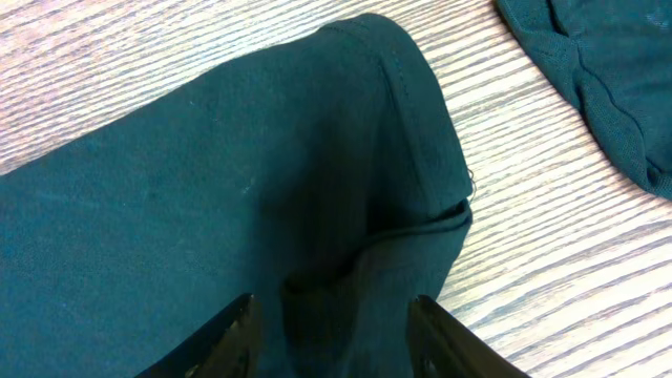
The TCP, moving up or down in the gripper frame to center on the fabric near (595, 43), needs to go 2.6 inches up.
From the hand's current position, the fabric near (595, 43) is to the right.
